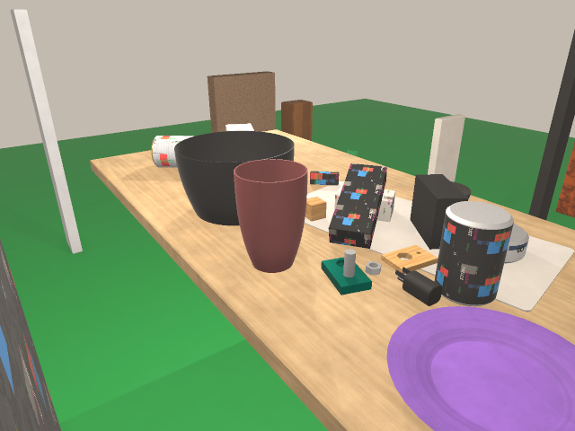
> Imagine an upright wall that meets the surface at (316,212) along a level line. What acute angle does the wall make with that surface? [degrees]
0°
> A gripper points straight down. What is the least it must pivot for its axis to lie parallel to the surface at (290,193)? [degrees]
1°
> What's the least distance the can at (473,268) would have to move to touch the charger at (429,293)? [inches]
0.2 inches
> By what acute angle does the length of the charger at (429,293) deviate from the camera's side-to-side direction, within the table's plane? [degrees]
58°
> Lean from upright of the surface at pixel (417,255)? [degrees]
89°
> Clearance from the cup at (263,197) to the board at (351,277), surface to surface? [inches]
1.4 inches
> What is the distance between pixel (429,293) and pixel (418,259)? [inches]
3.9 inches
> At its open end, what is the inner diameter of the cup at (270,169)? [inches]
3.7 inches
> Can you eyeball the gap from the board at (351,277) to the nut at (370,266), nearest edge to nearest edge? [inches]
0.5 inches
